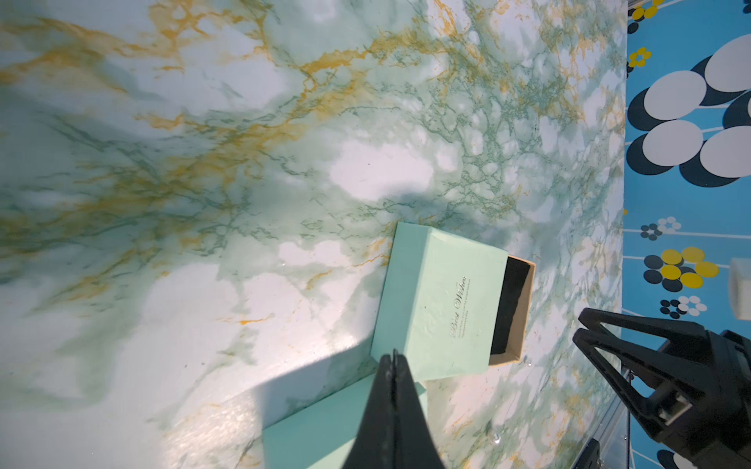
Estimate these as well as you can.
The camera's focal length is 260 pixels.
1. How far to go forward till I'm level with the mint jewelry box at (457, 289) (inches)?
approximately 3.3 inches
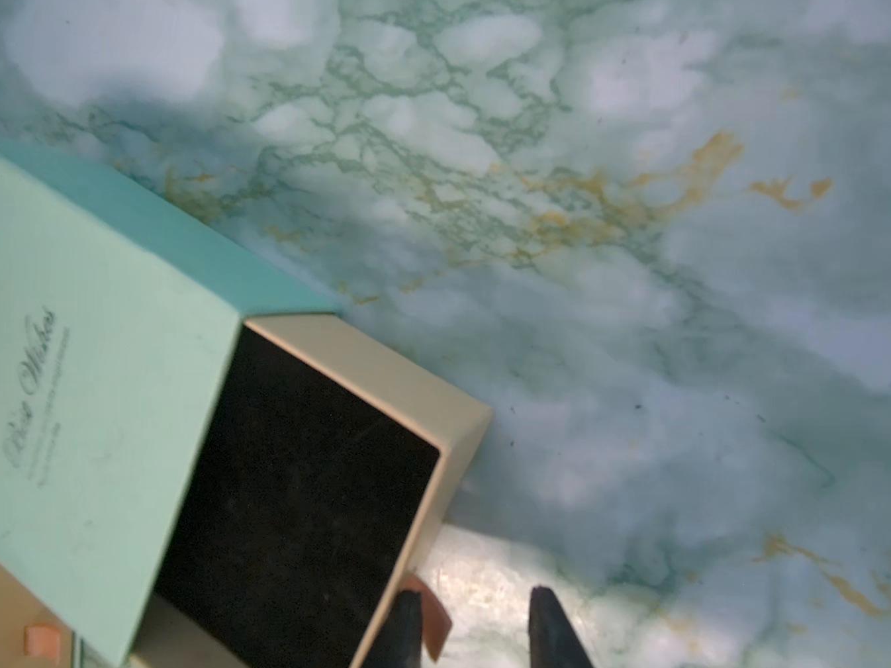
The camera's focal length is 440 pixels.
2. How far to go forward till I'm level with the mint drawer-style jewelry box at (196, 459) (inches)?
approximately 0.5 inches
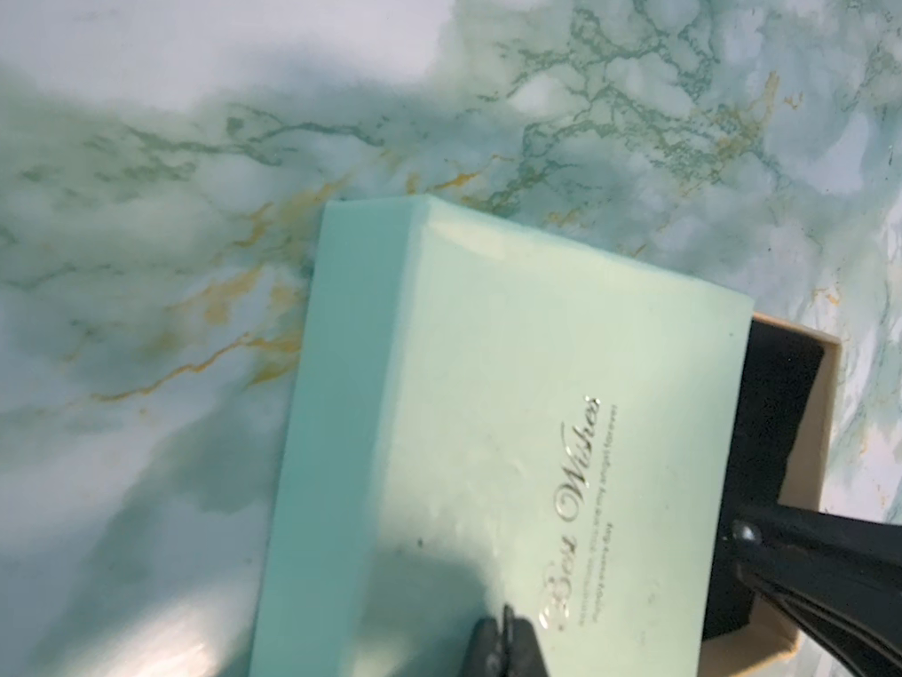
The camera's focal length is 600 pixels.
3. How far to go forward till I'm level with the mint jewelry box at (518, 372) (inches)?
approximately 0.9 inches
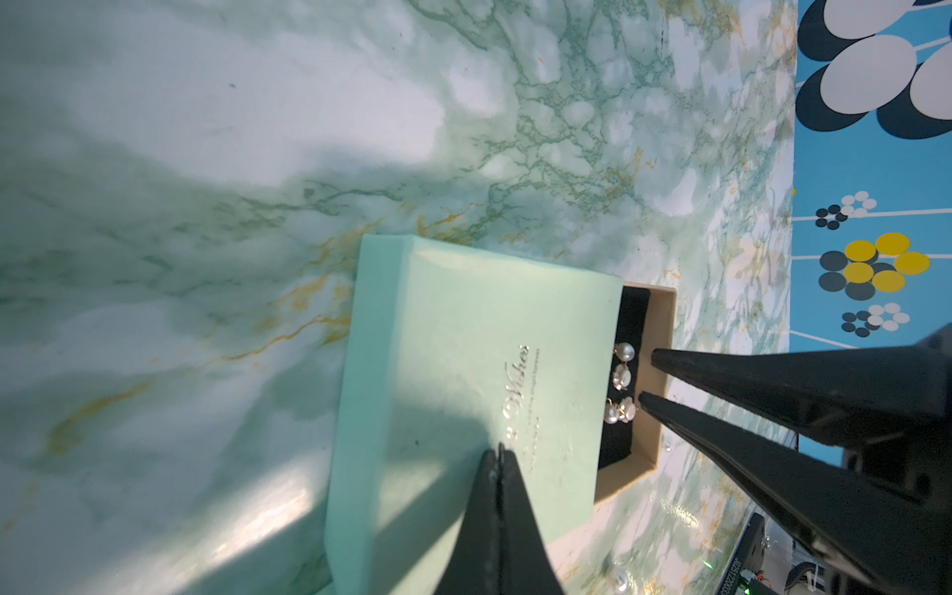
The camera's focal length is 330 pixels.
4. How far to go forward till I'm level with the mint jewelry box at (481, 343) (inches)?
approximately 0.5 inches
